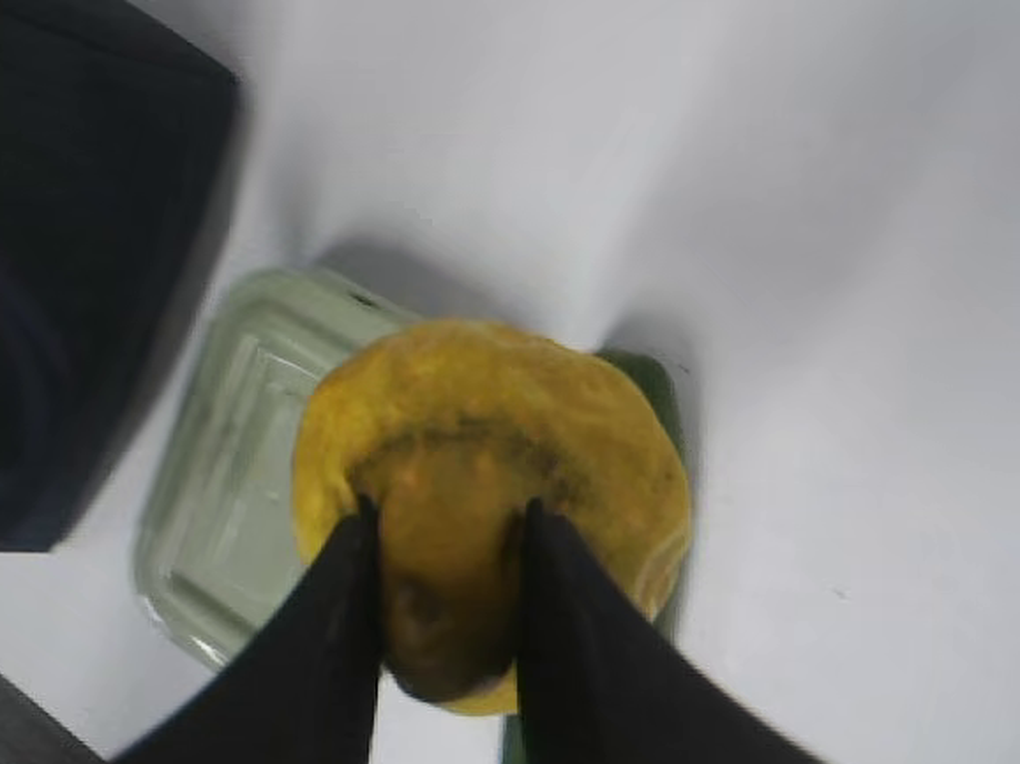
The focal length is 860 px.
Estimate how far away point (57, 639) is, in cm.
41.7
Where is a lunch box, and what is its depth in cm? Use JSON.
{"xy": [235, 479], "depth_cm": 30.2}
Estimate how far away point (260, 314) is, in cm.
29.6
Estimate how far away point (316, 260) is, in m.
0.35
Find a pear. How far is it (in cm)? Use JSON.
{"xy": [597, 443], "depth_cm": 12.5}
